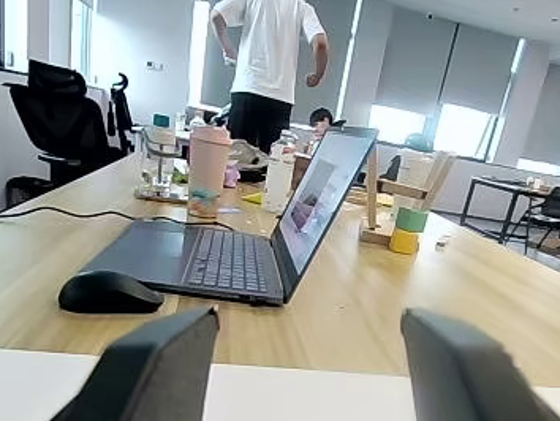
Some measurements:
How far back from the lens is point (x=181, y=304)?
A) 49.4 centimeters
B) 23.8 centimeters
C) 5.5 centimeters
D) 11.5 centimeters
A) 49.4 centimeters
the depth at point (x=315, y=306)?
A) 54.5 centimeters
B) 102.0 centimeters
A) 54.5 centimeters
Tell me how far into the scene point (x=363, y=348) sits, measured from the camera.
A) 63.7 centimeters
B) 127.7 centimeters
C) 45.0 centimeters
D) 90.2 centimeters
C) 45.0 centimeters
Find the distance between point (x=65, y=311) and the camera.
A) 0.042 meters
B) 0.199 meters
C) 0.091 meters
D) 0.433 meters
D) 0.433 meters
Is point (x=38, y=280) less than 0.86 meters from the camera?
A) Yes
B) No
A) Yes
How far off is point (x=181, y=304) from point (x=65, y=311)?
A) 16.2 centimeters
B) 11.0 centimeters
B) 11.0 centimeters
